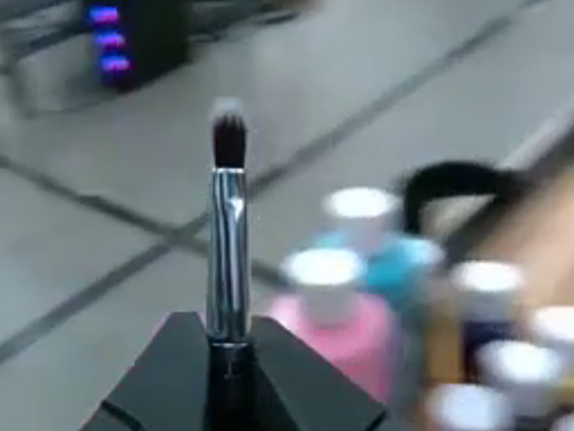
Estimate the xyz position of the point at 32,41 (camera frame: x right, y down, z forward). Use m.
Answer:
(-1.184, -0.813, 3.255)

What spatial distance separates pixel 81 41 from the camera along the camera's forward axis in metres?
3.958

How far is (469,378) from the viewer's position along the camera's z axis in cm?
40.2

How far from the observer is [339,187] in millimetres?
2390

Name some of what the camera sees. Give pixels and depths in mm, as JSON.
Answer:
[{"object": "held brush", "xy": [225, 232], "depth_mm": 104}]

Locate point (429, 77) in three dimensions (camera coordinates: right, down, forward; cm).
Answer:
(54.6, -54.7, 305.4)

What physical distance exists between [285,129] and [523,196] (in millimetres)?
2217

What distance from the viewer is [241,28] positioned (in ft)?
12.730

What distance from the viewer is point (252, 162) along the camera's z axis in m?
2.598

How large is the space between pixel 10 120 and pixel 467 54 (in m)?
2.018

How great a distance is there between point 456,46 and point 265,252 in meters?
1.627

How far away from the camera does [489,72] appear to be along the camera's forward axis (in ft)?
9.893

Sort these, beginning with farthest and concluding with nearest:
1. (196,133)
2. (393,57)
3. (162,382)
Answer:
(393,57) → (196,133) → (162,382)

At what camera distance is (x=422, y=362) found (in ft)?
1.267

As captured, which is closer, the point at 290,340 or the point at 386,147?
the point at 290,340

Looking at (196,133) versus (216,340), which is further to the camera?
(196,133)

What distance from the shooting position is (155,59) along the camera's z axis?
338.8cm

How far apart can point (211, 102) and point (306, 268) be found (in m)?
2.868
